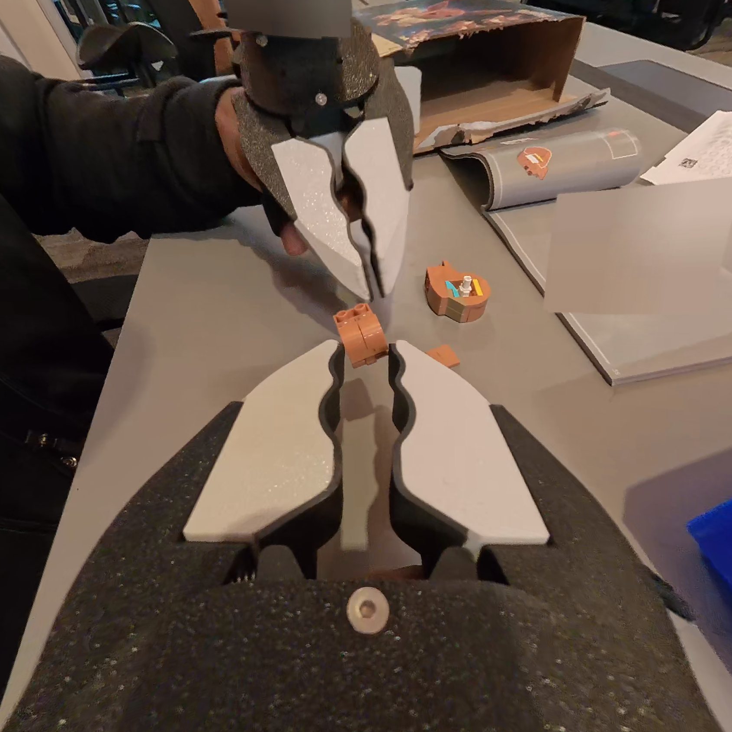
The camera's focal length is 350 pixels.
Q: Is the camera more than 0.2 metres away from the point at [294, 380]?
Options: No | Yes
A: No
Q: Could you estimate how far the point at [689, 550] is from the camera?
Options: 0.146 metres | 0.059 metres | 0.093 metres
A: 0.146 metres
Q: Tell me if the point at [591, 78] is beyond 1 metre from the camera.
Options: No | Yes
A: No
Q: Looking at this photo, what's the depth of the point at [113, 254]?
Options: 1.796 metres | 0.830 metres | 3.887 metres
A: 1.796 metres
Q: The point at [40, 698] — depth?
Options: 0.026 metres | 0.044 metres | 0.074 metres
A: 0.044 metres
